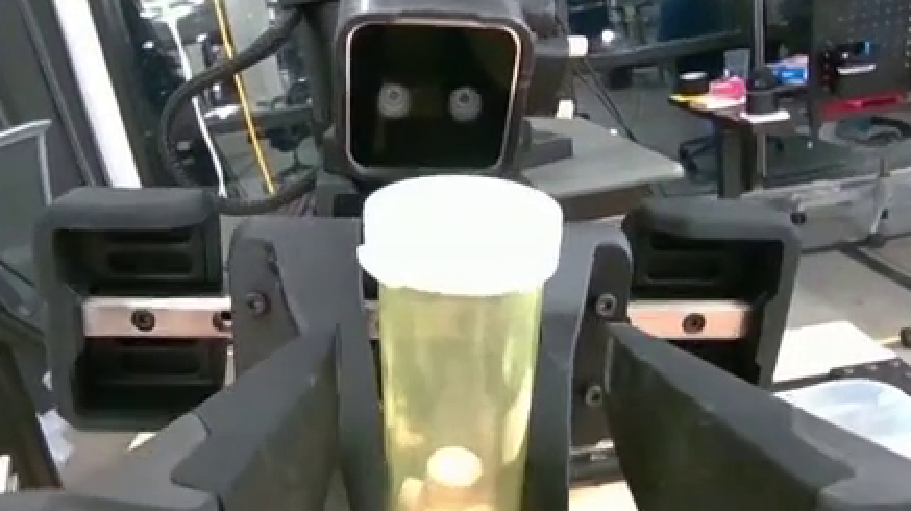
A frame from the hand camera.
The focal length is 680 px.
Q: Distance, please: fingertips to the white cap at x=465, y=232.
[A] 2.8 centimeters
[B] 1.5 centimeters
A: A
